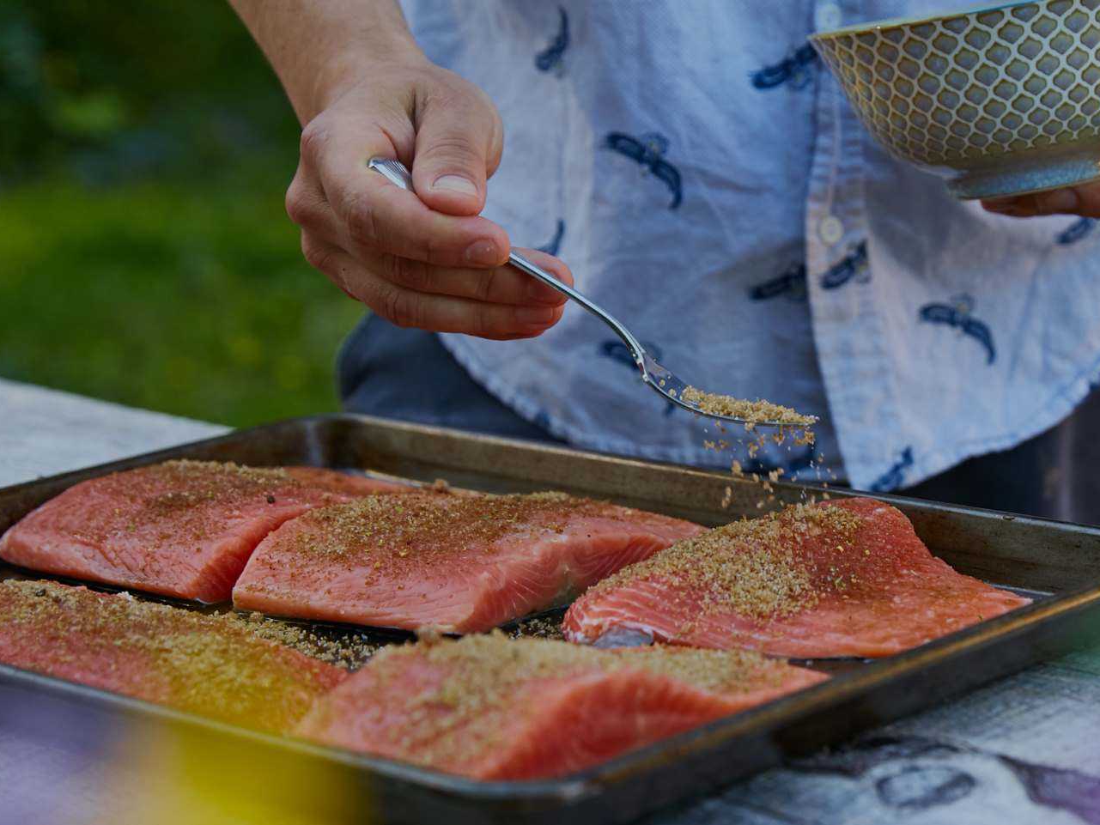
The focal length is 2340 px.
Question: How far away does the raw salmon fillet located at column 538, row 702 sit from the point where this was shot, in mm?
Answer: Approximately 650 mm

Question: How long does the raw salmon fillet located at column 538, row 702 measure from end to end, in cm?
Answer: Approximately 15.0 cm

